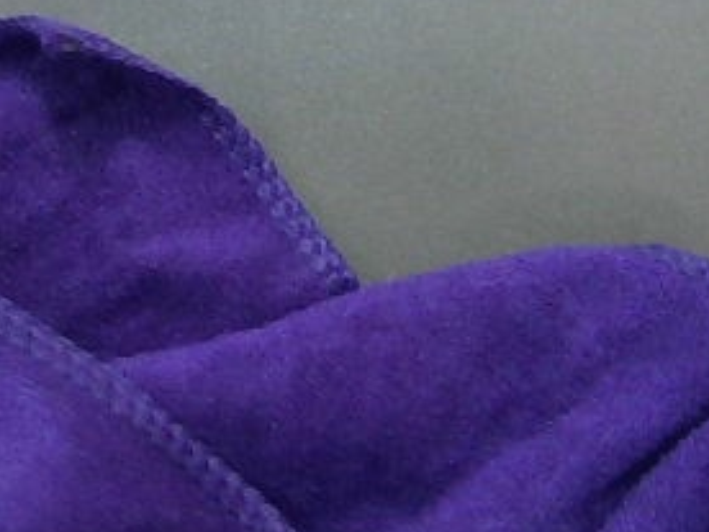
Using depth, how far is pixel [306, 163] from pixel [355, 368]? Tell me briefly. Pixel [355, 368] lies at a distance from pixel [306, 163] of about 4.1 cm.
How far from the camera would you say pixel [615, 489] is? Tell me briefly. In camera coordinates, pixel [615, 489] has a depth of 20.3 cm.
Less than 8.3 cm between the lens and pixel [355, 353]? no
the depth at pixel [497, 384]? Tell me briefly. Relative to the camera, pixel [497, 384] sits at a depth of 20.3 cm.
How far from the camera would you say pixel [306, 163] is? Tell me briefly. Pixel [306, 163] appears at a camera distance of 21.9 cm.
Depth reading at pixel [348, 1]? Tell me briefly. Pixel [348, 1] has a depth from the camera of 22.1 cm.
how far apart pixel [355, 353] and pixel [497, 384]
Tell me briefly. The real-world distance between pixel [355, 353] and pixel [497, 384] is approximately 2.4 cm.
